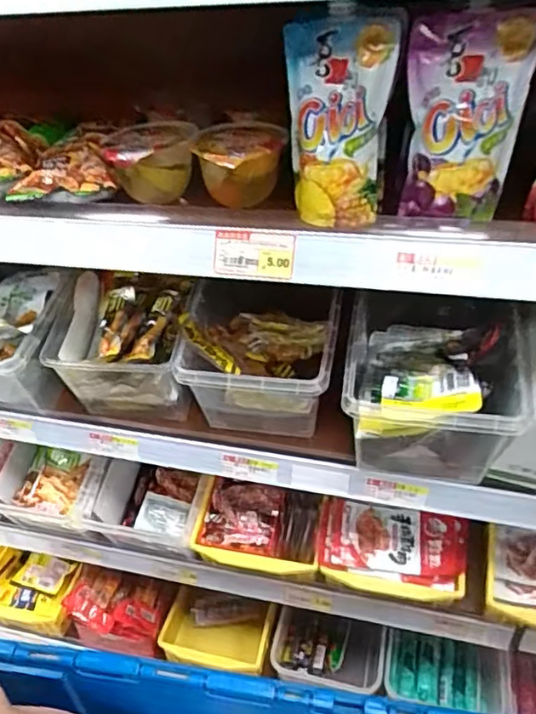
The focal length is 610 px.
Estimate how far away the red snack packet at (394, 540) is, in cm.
80.3
